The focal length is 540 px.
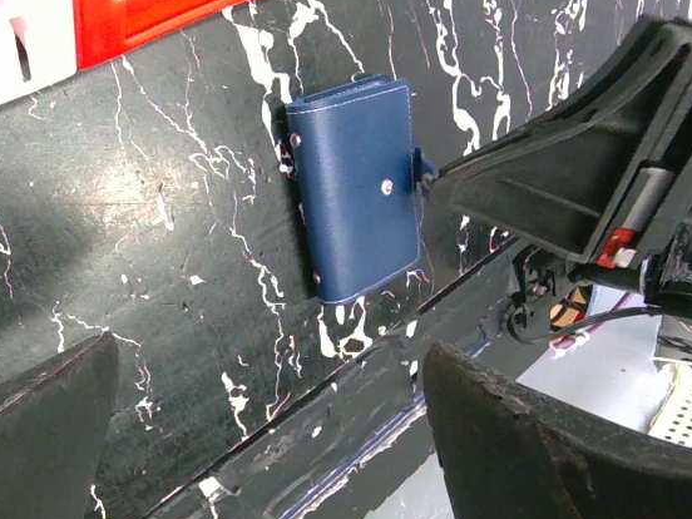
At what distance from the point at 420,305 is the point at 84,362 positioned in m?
0.278

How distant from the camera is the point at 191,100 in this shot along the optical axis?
224 mm

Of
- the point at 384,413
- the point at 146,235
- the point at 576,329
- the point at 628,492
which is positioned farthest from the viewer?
the point at 576,329

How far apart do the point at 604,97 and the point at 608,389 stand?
1.714 feet

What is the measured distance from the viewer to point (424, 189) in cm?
29.4

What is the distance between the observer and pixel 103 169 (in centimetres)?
20.2

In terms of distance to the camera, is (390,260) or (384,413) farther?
(384,413)

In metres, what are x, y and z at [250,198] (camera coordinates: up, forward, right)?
(0.029, 0.255, -0.046)

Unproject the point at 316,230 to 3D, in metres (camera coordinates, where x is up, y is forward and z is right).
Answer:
(0.014, 0.271, -0.015)

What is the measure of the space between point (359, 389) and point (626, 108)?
20.8cm

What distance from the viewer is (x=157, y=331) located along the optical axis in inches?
9.15

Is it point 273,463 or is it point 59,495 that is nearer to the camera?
point 59,495

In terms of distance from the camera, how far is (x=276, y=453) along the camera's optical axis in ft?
0.995

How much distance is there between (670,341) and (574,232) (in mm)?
619

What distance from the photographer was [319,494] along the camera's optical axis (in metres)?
0.335

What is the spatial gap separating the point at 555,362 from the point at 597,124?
1.163 ft

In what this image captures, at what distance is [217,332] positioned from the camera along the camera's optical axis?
25.6 centimetres

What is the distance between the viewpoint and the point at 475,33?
0.353 m

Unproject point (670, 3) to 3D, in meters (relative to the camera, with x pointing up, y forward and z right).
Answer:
(0.238, 0.553, 0.299)

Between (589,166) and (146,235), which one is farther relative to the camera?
(589,166)

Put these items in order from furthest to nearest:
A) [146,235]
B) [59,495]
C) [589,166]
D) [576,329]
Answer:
1. [576,329]
2. [589,166]
3. [146,235]
4. [59,495]

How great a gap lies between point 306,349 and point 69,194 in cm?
15.5

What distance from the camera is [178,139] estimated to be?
0.730ft
